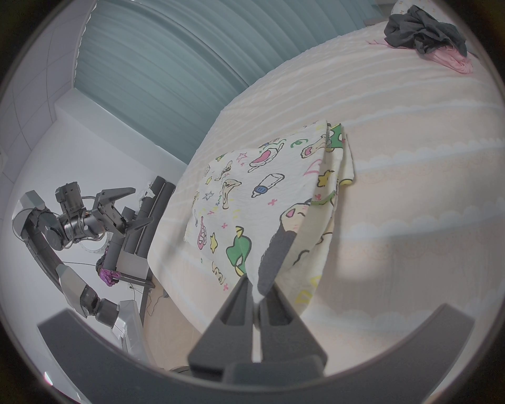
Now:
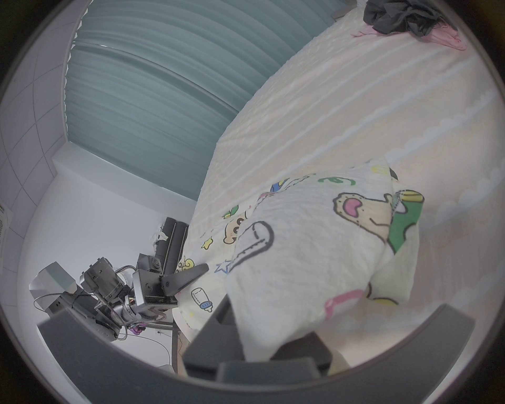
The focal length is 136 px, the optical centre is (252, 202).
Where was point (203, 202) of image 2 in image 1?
[196, 160]
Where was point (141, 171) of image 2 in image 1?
[141, 127]
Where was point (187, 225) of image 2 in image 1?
[175, 185]
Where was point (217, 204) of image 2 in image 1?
[208, 160]
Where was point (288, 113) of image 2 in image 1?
[287, 93]
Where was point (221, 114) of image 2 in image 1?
[232, 85]
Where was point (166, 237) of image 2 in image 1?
[153, 195]
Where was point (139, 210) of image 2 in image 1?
[131, 165]
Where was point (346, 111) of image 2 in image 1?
[328, 95]
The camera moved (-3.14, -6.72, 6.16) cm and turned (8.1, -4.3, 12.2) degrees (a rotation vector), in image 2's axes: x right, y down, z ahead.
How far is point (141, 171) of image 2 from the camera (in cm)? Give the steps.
Match in image 1: (141, 127)
Lens distortion: too large to triangulate
Estimated depth ≈ 170.3 cm
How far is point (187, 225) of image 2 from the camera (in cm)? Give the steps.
Match in image 1: (175, 185)
Lens distortion: too large to triangulate
Estimated depth ≈ 202.5 cm
